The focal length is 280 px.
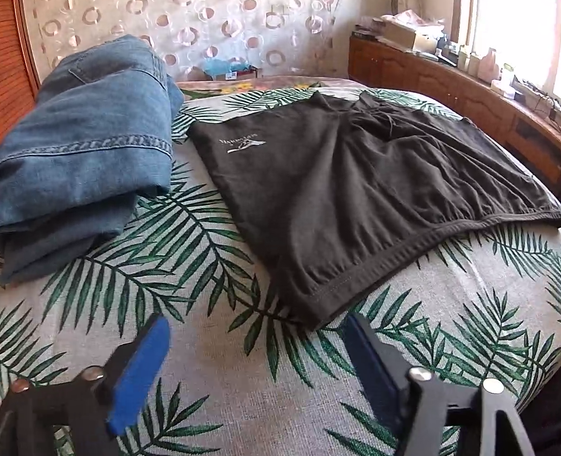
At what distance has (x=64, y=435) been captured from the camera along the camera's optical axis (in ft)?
0.246

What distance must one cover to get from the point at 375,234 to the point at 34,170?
22.3 cm

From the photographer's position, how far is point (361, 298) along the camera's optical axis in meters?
0.147

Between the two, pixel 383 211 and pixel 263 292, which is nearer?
pixel 263 292

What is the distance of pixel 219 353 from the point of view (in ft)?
0.404

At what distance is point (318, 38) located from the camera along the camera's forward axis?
71.00 inches

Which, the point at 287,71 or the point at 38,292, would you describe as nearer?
the point at 38,292

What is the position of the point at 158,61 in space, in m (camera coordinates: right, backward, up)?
(-0.118, -0.224, 0.172)

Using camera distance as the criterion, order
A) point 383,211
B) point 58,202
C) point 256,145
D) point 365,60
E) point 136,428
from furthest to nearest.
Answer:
point 365,60 > point 256,145 > point 383,211 > point 58,202 > point 136,428

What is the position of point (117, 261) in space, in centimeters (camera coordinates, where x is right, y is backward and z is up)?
(-10.8, -16.1, -2.1)

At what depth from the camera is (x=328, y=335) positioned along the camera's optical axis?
0.434ft

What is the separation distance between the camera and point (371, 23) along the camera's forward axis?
1.652 m

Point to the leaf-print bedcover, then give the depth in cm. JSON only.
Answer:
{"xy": [218, 395], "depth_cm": 10.7}

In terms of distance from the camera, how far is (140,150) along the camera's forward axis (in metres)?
0.166

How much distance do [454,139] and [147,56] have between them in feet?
1.193

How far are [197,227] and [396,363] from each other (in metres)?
0.151

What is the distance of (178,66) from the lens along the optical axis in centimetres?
169.5

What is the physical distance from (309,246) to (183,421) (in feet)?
0.355
